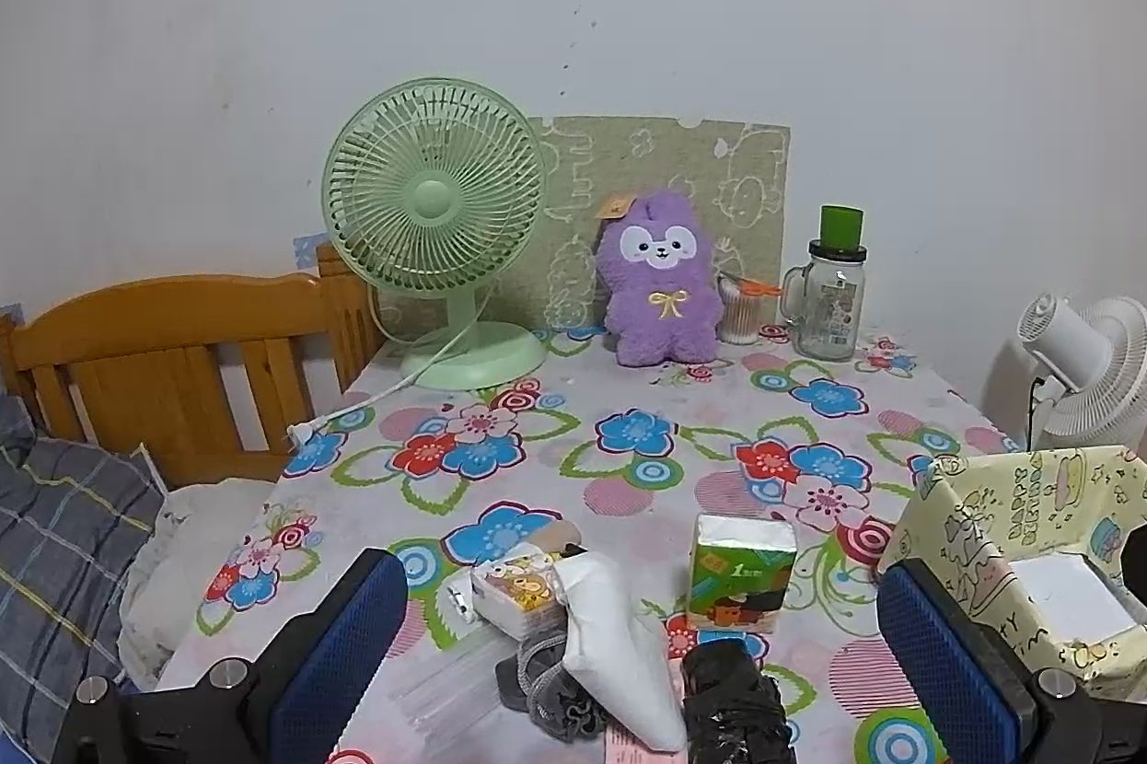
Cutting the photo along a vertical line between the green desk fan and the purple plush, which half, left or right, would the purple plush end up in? Right
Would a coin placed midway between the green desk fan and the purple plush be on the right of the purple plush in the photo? No
